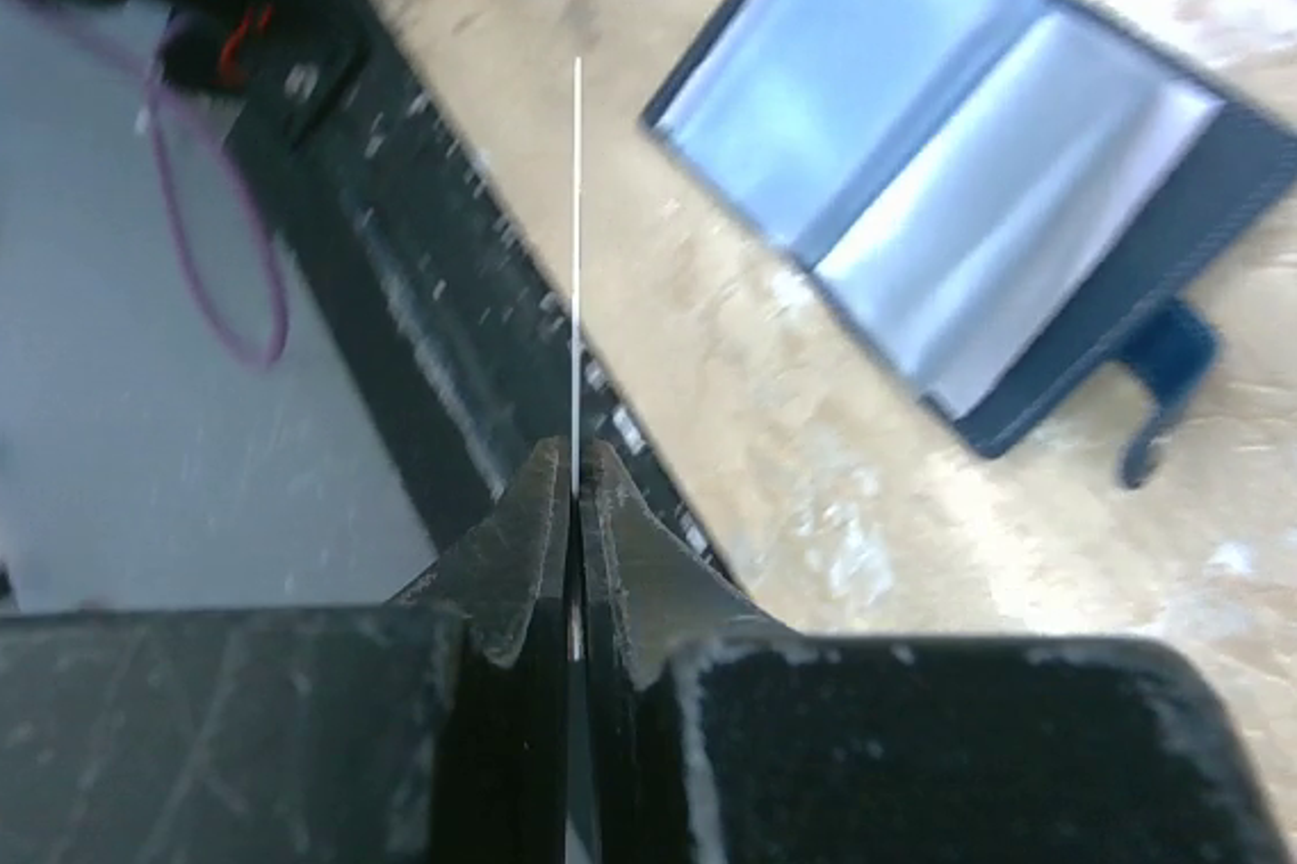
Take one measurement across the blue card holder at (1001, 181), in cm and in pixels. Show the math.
Actual size ~ 17.1 cm
Edges: (713, 17), (1217, 345)
Size in pixels = sqrt((1217 - 713)**2 + (345 - 17)**2) = 601 px
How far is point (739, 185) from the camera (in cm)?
27.8
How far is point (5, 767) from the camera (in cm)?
3.0
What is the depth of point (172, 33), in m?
0.482
